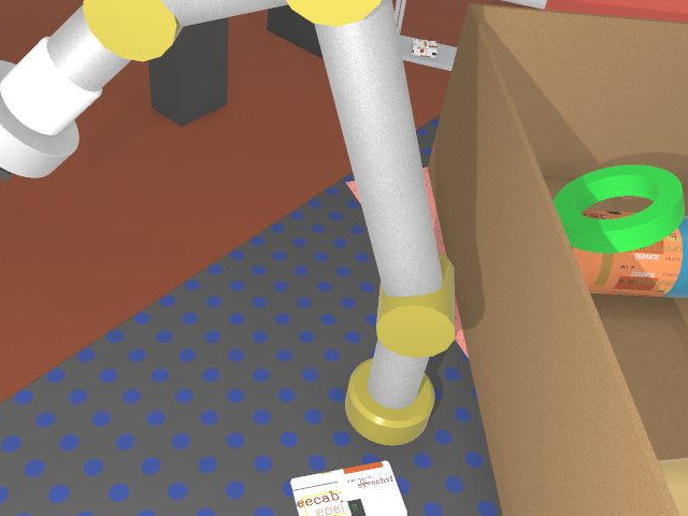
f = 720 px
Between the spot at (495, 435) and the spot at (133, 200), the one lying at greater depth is the spot at (133, 200).
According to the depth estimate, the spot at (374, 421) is 601 mm from the camera.
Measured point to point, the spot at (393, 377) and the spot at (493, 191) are 199 mm apart.
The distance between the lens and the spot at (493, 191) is 656 mm.
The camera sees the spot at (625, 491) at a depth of 402 mm.
